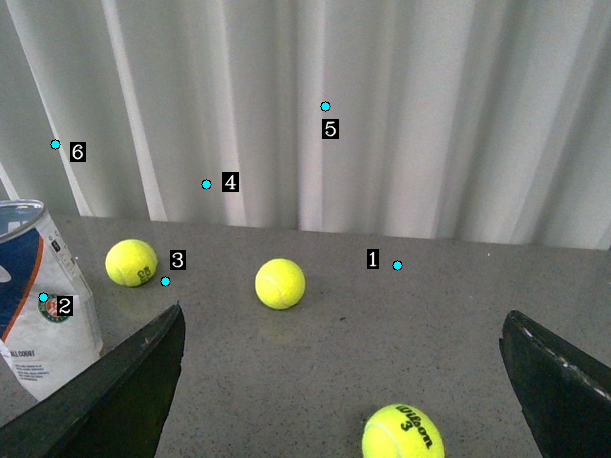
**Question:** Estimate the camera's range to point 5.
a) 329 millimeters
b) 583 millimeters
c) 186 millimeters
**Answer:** b) 583 millimeters

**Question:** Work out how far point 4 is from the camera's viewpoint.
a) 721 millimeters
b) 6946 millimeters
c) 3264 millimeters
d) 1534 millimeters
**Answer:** a) 721 millimeters

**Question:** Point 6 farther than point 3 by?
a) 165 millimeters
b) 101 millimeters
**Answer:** b) 101 millimeters

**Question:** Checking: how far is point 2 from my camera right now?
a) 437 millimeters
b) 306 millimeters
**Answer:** b) 306 millimeters

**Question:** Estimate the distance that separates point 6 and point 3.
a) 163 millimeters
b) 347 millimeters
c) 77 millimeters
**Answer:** b) 347 millimeters

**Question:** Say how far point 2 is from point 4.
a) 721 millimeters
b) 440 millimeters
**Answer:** b) 440 millimeters

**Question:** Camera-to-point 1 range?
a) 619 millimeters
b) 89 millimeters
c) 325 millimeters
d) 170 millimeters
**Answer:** a) 619 millimeters

